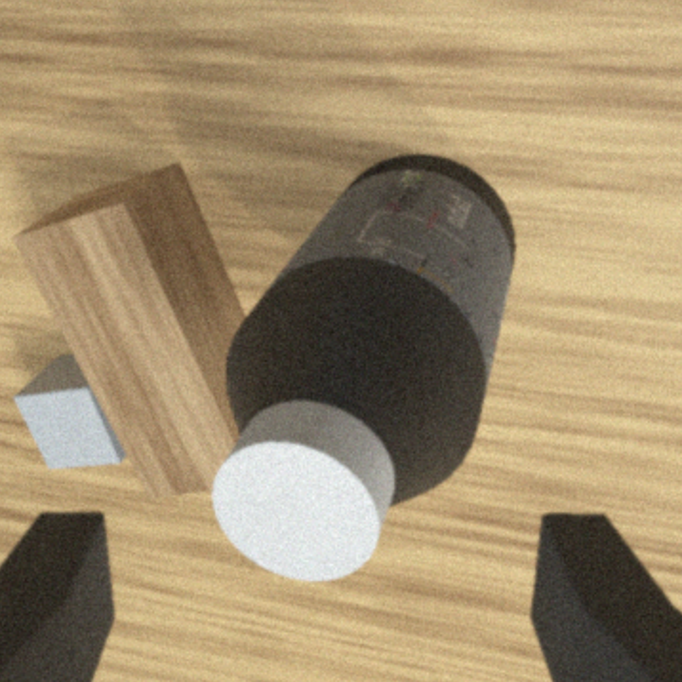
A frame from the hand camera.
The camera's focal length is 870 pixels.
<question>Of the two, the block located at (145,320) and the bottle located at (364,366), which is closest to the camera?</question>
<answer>The bottle is in front.</answer>
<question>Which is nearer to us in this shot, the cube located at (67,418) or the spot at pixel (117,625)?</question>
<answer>The cube located at (67,418) is in front.</answer>
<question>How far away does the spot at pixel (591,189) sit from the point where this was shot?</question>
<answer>Somewhere near 23.4 cm.</answer>
